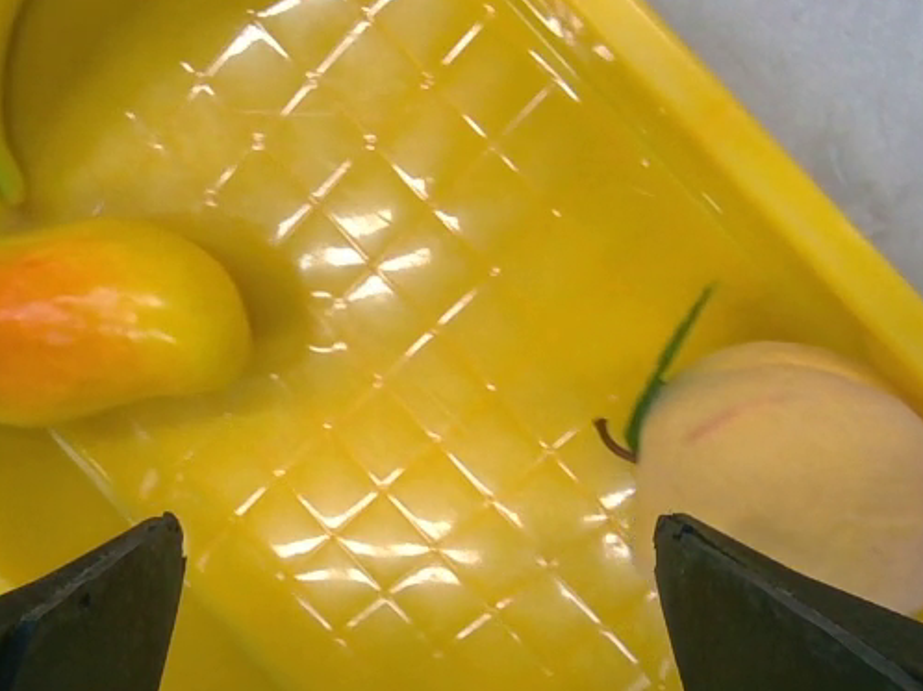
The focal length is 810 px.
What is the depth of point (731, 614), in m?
0.12
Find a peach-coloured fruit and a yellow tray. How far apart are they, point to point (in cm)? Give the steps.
Peach-coloured fruit: pixel (76, 319), depth: about 22.9 cm
Yellow tray: pixel (469, 175), depth: about 24.5 cm
Difference across the image: about 12.2 cm
Depth difference = 24.5 - 22.9 = 1.6 cm
Straight-line distance = sqrt(difference across the image^2 + depth difference^2) = sqrt(12.2^2 + 1.6^2) = 12.3 cm
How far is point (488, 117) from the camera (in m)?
0.24
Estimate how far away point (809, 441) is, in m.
0.17
